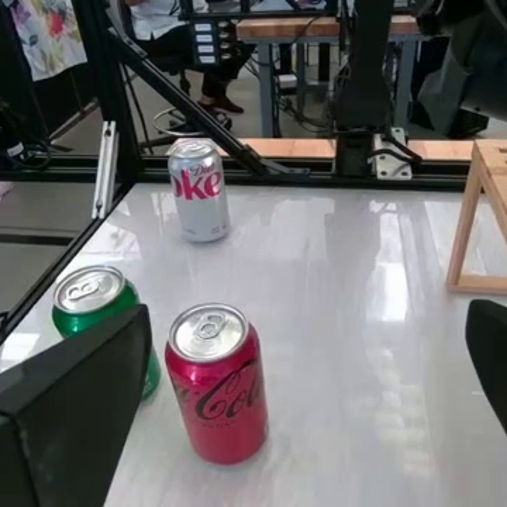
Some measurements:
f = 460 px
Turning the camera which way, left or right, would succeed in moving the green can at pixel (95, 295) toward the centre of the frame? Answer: left
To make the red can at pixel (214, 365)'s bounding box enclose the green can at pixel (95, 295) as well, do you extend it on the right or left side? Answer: left
